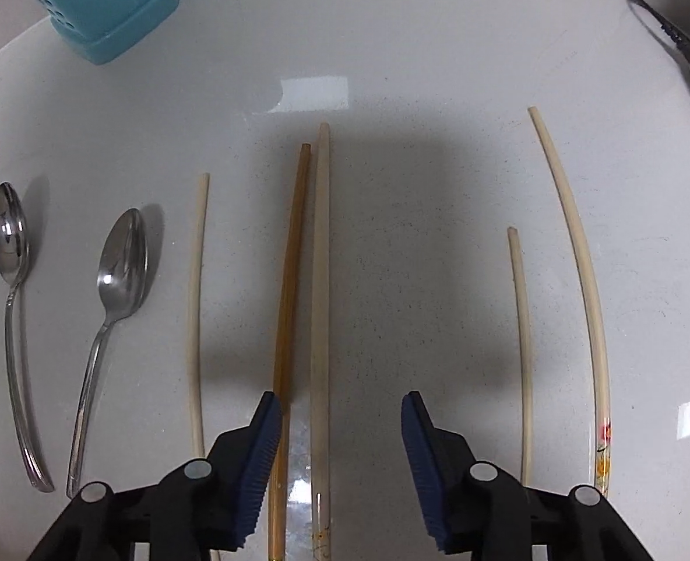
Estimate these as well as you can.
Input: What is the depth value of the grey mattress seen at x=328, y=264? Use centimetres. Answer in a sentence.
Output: I'd need a view that shows the grey mattress, and this one doesn't.
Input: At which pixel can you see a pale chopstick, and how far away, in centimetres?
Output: x=320, y=314, 14.2 centimeters
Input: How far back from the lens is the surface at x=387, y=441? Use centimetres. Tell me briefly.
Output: Close to 13.3 centimeters.
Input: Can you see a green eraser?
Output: No.
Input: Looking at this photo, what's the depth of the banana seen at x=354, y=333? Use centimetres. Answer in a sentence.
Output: This image doesn't seem to have a banana in it.
